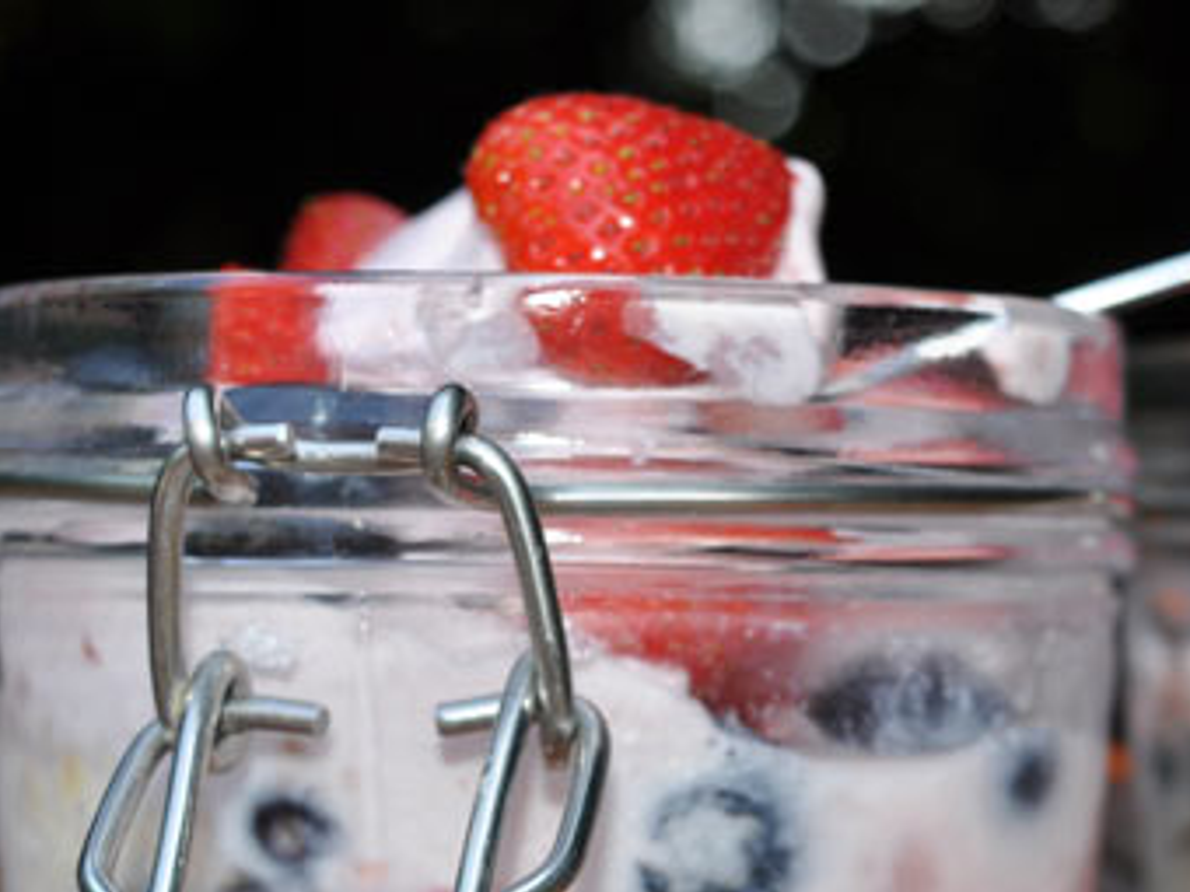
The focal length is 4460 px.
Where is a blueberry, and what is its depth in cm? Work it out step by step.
Position in the image: (908, 704)
Opposite edges: (806, 708), (1006, 704)
Size in pixels = sqrt((1006 - 806)**2 + (708 - 704)**2) = 200 px
True size ~ 1.6 cm
Depth = focal length * true size / size in pixels = 4460 * 1.6 / 200 = 35.7 cm
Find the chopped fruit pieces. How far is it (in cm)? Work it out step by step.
Position in the image: (628, 190)
Opposite edges: (467, 169), (789, 208)
Size in pixels = sqrt((789 - 467)**2 + (208 - 169)**2) = 324 px
True size ~ 2.6 cm
Depth = focal length * true size / size in pixels = 4460 * 2.6 / 324 = 35.8 cm
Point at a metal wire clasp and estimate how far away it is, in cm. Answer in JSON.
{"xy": [211, 739], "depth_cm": 34.0}
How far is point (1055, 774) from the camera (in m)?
0.372
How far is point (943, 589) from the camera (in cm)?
35.9
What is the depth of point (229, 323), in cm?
34.8
